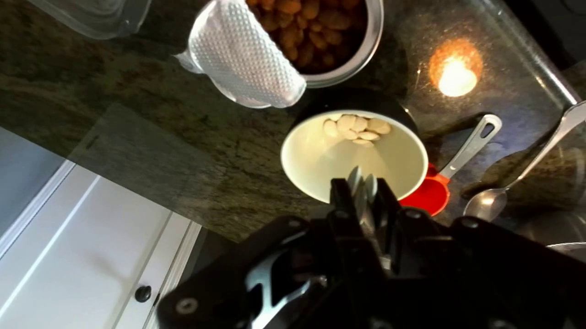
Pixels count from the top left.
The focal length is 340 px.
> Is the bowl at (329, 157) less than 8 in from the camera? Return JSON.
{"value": false}
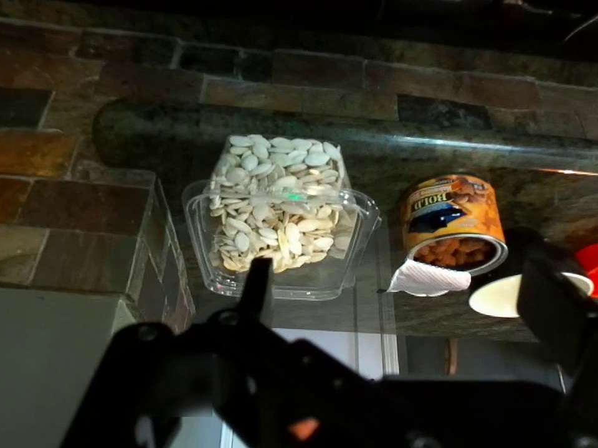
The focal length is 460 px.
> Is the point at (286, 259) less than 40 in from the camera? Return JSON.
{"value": true}
